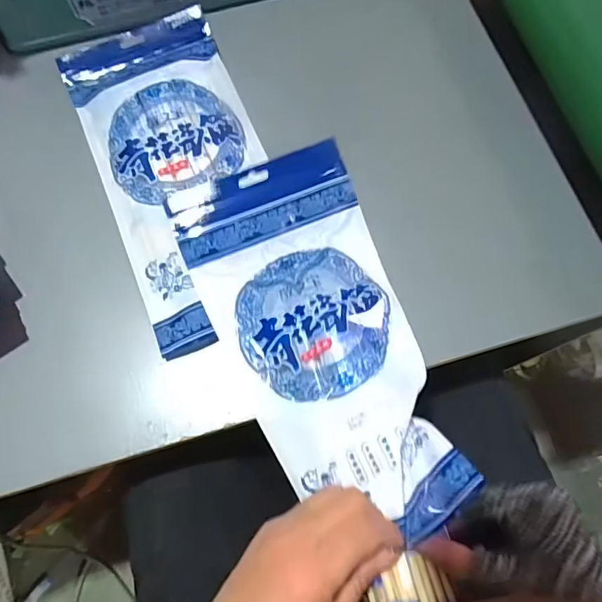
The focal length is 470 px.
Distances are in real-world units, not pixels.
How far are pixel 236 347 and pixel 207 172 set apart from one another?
0.508 ft

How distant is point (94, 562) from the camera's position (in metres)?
0.83

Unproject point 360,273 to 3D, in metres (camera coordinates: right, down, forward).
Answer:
(0.048, -0.022, 0.381)

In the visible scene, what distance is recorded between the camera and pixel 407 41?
497mm

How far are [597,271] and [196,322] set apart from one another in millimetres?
337

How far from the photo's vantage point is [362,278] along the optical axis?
0.38 m

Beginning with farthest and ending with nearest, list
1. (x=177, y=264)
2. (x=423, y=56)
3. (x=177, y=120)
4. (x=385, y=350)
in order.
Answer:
(x=423, y=56) → (x=177, y=120) → (x=177, y=264) → (x=385, y=350)

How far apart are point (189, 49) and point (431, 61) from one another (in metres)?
0.24

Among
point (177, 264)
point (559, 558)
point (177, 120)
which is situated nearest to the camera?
point (559, 558)

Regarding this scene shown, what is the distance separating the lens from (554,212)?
16.85 inches

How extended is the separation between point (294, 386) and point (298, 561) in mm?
122

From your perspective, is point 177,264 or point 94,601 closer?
point 177,264

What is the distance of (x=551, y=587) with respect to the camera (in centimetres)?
26.3

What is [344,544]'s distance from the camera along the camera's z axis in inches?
10.24

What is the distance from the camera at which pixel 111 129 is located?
430 millimetres

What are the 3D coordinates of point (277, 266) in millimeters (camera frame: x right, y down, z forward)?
(-19, -28, 387)

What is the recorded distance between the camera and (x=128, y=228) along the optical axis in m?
0.41

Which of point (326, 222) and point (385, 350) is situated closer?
point (385, 350)

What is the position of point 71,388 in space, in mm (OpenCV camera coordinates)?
(-187, 71, 387)

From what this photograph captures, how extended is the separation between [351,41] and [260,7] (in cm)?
11.2

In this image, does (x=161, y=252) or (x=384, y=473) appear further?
(x=161, y=252)

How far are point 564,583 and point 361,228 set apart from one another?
0.27 meters

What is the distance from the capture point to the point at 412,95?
51.4 cm
